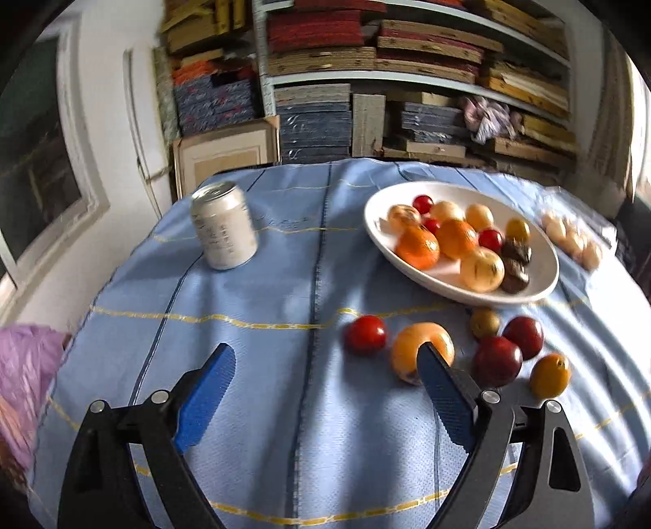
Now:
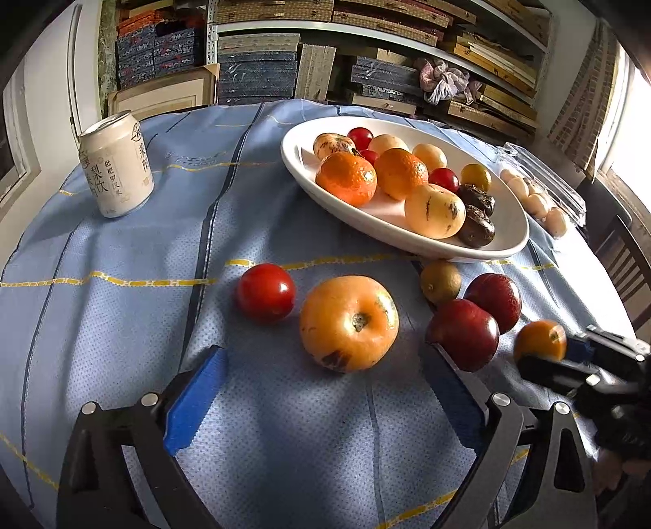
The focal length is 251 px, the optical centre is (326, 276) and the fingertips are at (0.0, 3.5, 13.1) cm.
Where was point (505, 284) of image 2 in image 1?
[531, 324]
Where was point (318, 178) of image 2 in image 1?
[396, 250]
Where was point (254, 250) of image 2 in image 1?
[353, 303]
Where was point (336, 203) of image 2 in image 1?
[410, 270]
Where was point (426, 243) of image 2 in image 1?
[475, 297]
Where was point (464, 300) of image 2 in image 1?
[500, 337]
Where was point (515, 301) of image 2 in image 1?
[538, 336]
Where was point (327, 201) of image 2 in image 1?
[404, 267]
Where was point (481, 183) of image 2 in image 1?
[521, 235]
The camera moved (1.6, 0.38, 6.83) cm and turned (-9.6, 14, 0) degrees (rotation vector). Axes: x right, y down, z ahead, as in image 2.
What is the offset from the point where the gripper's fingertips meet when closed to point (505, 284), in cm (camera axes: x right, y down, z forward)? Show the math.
In image 1: (531, 324)
Lens distortion: too large to triangulate
Depth ≈ 12.4 cm
Right of the camera ≈ 10.9 cm
Down from the camera ≈ 0.5 cm
Offset = (right, down, depth) - fingertips = (10.9, 0.5, 12.4) - (0.0, 3.5, 13.1) = (10.9, -3.0, -0.7) cm
Between the fingers? no
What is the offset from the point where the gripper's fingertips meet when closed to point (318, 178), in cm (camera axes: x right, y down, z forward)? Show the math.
In image 1: (396, 250)
Lens distortion: too large to triangulate
Depth ≈ 16.8 cm
Right of the camera ≈ -0.5 cm
Down from the camera ≈ -7.0 cm
Offset = (right, down, depth) - fingertips = (-0.5, -7.0, 16.8) - (0.0, 3.5, 13.1) = (-0.5, -10.5, 3.7) cm
Between the fingers? no
